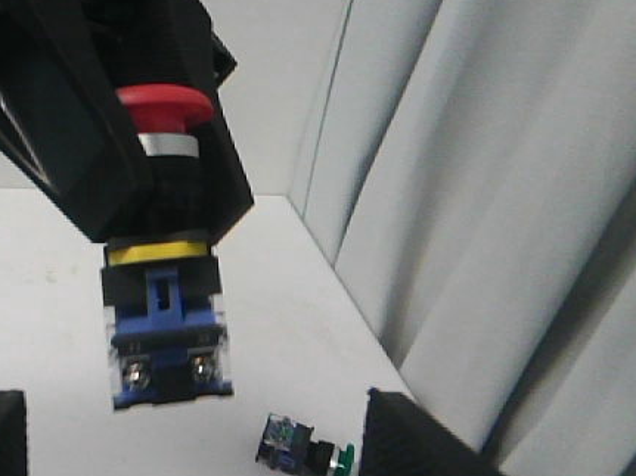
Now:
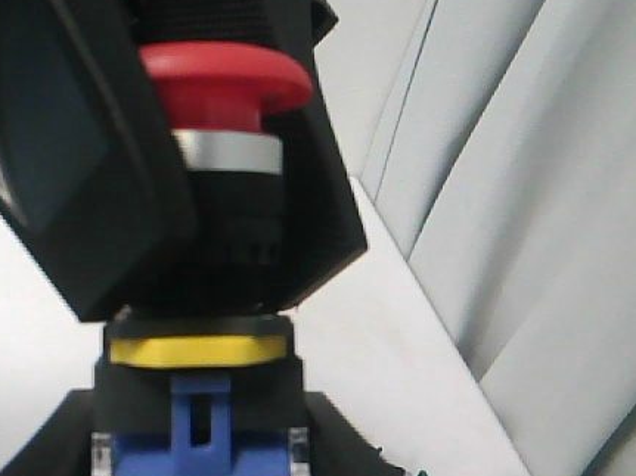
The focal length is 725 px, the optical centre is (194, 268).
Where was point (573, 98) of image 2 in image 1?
[455, 116]
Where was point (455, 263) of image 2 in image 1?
[372, 265]
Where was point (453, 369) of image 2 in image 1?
[375, 357]
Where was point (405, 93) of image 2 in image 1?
[322, 120]
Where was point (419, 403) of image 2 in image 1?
[347, 388]
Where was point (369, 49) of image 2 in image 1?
[288, 82]
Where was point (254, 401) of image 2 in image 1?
moved
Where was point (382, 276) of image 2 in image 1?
[312, 282]
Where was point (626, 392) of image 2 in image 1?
[512, 360]
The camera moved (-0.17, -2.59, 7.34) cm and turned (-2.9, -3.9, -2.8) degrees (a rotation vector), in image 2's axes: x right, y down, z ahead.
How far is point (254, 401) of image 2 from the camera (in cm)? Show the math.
Same point in image 1: it moved, so can't triangulate
Estimated depth ~ 9.3 cm
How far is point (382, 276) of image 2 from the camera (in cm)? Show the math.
Same point in image 1: (312, 282)
Lens distortion: small
Corrected for the turn = (312, 282) rotated by (2.9, 3.9, 2.8) degrees = (363, 252)
Parallax in y = 252 - 276 = -24 px
Pixels from centre = 252 - 268 = -16 px
Depth = (focal length * move down - pixels from centre * move ahead) / parallax = (725 * (-2.59) - (-16) * 7.34) / (-24) = (-1877.75 - (-117.44)) / (-24) = -1760.31 / (-24) = 73.3 cm
